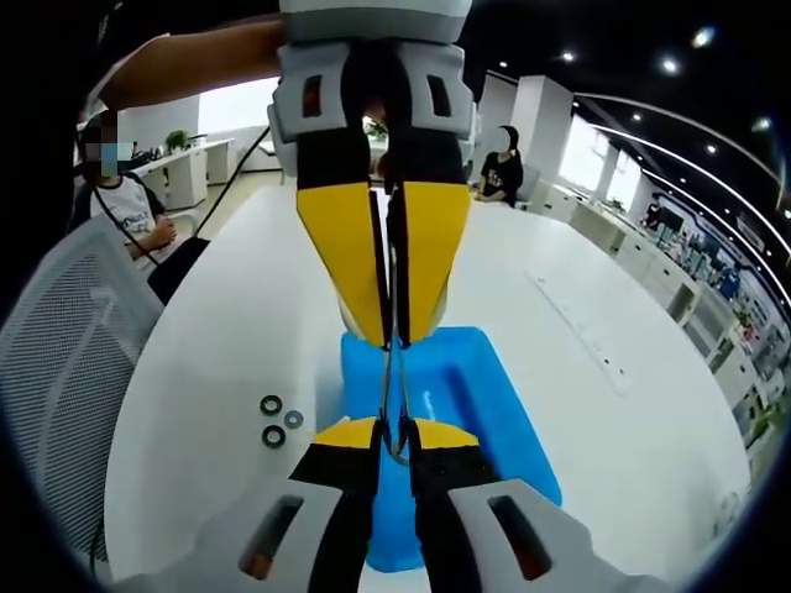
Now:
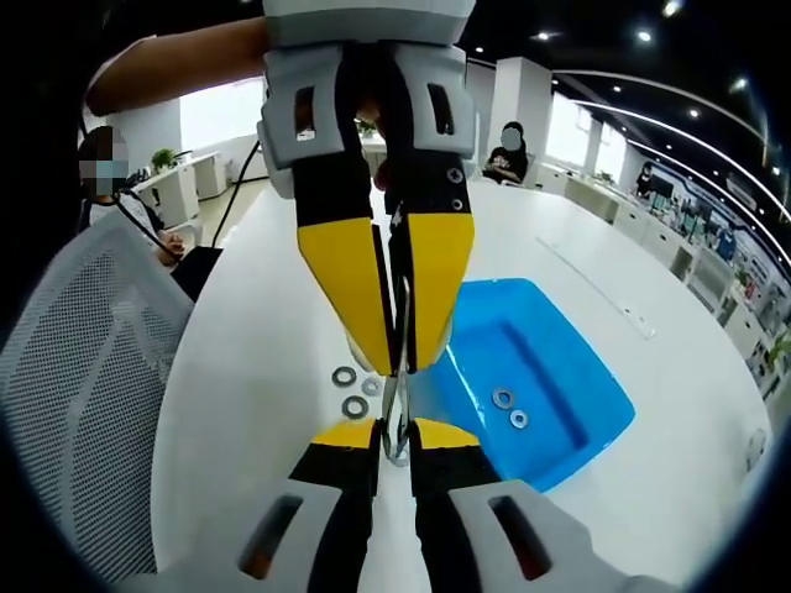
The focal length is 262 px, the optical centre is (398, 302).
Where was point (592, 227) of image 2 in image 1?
[588, 260]
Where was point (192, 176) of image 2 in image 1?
[203, 160]
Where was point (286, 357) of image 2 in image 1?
[229, 375]
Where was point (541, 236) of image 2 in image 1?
[528, 268]
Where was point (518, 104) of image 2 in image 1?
[536, 122]
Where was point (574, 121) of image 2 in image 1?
[590, 145]
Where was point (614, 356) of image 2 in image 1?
[576, 415]
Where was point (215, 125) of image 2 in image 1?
[233, 111]
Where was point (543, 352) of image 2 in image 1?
[483, 409]
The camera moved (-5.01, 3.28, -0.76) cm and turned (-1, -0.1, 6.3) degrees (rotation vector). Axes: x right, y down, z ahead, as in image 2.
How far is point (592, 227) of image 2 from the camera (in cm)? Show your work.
In image 1: (588, 260)
Lens distortion: too large to triangulate
Estimated depth ≈ 61.6 cm
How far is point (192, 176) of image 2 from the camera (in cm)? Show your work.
In image 1: (203, 160)
Lens distortion: too large to triangulate
Estimated depth ≈ 231.0 cm
